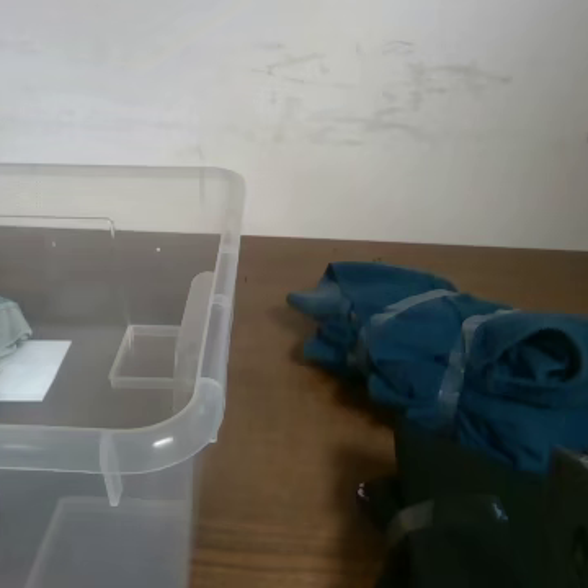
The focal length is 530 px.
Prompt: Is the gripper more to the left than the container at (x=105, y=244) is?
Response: no

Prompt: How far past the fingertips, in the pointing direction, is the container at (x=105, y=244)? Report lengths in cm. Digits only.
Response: 31.2

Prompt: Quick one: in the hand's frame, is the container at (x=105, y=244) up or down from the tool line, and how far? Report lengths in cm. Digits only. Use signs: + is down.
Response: 6.4

